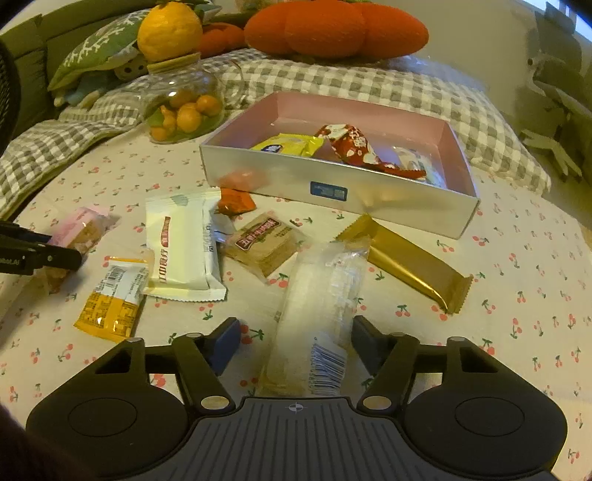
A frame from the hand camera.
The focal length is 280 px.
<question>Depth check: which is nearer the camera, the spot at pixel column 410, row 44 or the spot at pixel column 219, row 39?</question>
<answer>The spot at pixel column 410, row 44</answer>
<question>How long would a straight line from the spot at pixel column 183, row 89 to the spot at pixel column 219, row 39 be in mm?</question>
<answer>About 431 mm</answer>
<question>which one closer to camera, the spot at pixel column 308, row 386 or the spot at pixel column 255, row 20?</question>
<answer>The spot at pixel column 308, row 386</answer>
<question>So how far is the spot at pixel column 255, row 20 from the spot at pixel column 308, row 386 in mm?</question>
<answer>About 543 mm</answer>
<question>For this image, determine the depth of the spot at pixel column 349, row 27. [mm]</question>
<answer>About 309 mm</answer>
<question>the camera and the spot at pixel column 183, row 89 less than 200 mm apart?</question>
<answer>No</answer>
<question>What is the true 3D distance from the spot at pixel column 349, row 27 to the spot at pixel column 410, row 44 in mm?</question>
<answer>About 118 mm</answer>
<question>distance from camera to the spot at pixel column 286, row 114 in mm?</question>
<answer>About 372 mm</answer>
